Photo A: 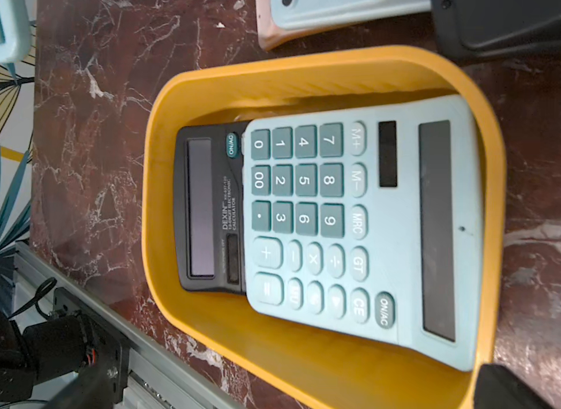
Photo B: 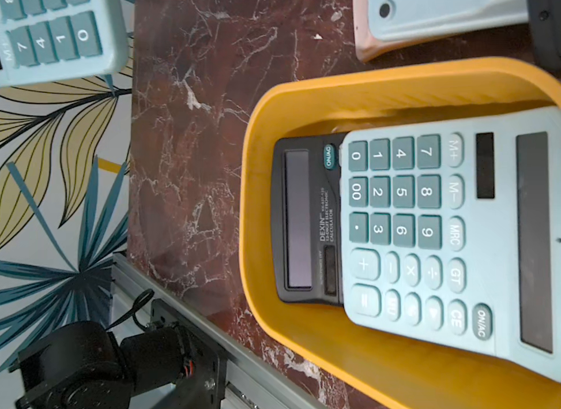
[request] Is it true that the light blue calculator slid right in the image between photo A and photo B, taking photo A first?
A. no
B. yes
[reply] B
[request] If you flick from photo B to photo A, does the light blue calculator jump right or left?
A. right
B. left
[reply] B
